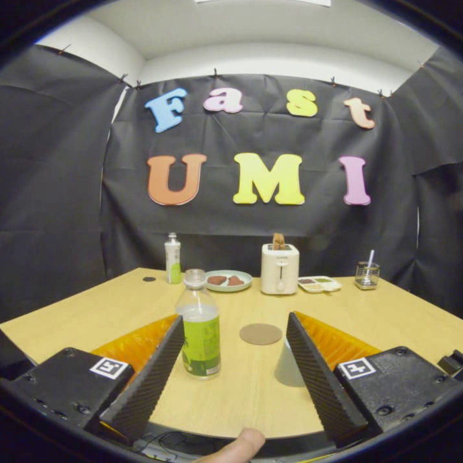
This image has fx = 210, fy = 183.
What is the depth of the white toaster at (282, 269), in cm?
72.1
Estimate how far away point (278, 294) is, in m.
0.704
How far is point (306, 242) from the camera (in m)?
1.002
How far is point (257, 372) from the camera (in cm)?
27.8
